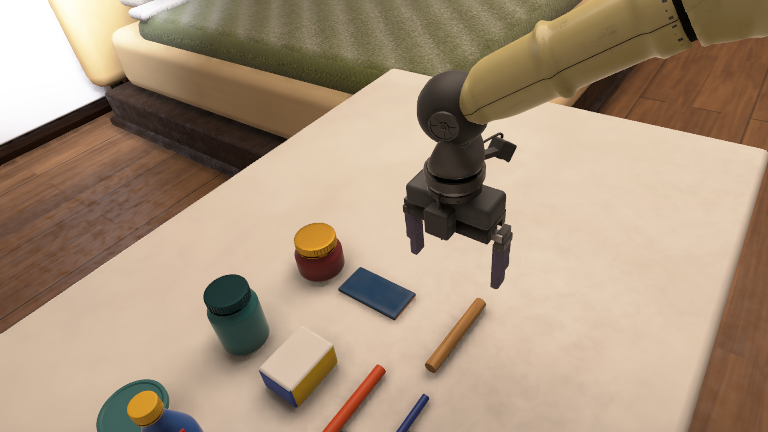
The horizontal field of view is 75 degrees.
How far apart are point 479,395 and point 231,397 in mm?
367

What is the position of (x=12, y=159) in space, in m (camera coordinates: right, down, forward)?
(-2.139, -0.325, 2.879)

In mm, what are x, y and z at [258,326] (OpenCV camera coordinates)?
(-198, 174, 788)

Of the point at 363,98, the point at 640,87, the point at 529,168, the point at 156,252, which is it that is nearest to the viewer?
the point at 156,252

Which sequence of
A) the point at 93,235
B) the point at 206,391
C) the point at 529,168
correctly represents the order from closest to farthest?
1. the point at 206,391
2. the point at 529,168
3. the point at 93,235

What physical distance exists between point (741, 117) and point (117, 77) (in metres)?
3.411

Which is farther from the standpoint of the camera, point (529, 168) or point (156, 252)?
point (529, 168)

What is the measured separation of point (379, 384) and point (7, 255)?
7.327 ft

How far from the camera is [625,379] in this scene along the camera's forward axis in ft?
2.335

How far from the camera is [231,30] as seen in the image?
7.352ft

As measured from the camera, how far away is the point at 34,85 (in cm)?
273.5

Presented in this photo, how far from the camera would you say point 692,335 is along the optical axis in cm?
75.5

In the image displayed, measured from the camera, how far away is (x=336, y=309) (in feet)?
2.820

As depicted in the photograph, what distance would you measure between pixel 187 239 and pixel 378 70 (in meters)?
1.024

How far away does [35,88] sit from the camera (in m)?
2.743

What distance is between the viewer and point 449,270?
90.3 cm

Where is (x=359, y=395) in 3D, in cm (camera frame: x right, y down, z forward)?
(-3.5, 25.6, 71.4)

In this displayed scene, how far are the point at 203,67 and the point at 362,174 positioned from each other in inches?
60.62

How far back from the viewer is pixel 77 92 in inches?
115.04

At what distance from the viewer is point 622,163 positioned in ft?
3.591

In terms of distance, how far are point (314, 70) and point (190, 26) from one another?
32.87 inches

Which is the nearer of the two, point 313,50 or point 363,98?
point 363,98

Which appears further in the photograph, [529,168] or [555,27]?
[529,168]
